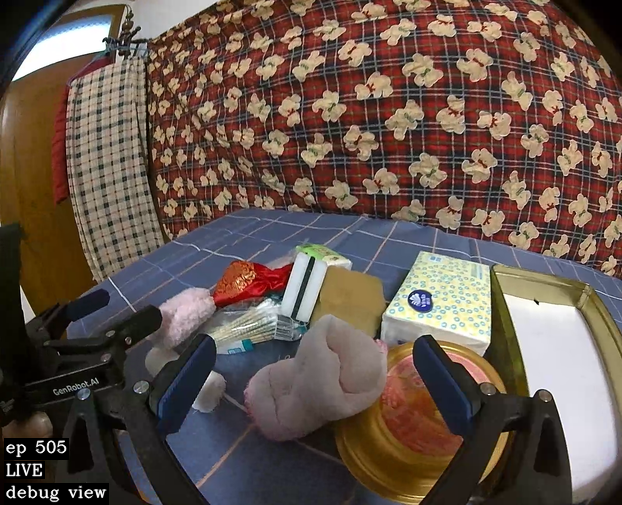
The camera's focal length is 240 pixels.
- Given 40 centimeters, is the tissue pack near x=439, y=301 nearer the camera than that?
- Yes.
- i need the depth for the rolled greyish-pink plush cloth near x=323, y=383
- About 9.3 centimeters.
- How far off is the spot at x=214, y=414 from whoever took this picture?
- About 15.4 centimeters.
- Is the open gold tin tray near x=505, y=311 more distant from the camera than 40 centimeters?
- No.
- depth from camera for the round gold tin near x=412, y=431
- About 9.3 centimeters.
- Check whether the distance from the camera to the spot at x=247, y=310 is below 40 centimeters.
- Yes.
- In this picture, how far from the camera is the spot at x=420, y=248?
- About 38.6 centimeters.
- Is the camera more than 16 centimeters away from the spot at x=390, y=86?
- Yes.
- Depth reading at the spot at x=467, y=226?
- About 42.9 centimeters.
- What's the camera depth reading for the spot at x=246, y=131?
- About 52.9 centimeters.
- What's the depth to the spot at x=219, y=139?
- About 58.9 centimeters.
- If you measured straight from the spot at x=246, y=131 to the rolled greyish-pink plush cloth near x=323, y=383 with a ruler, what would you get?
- About 62.0 centimeters.
